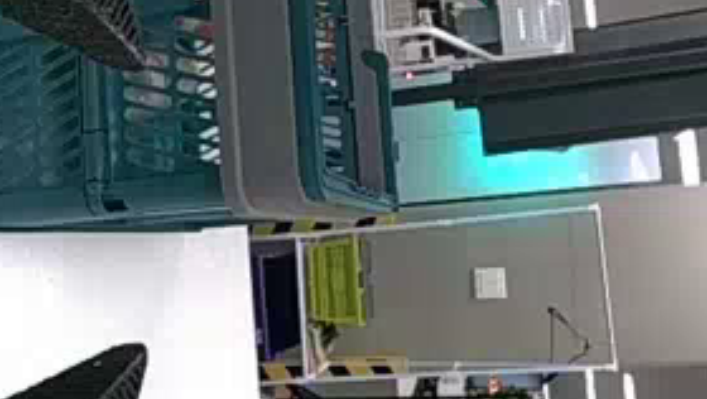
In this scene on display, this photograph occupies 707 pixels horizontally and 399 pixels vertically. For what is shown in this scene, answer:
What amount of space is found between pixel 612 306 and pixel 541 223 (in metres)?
0.425

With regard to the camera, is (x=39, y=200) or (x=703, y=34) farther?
(x=703, y=34)

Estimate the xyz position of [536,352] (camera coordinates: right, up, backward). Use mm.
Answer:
(743, -621, -2201)

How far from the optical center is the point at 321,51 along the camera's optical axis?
0.617m

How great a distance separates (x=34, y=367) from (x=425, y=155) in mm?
2055

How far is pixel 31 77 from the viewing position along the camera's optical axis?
360 millimetres

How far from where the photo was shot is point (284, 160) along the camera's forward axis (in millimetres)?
307

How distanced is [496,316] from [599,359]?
418 mm

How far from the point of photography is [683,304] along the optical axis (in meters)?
2.082

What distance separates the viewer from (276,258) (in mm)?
2133

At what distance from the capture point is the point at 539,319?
2.206 metres

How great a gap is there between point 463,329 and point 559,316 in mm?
416

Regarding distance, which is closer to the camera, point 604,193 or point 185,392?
point 185,392

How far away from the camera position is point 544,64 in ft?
5.057

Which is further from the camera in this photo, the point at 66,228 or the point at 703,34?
the point at 703,34

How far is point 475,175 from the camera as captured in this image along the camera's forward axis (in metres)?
2.319

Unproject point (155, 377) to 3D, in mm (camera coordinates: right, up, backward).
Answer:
(-200, -180, -554)

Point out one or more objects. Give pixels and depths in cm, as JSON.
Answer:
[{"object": "white table", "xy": [74, 321], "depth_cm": 45.2}]
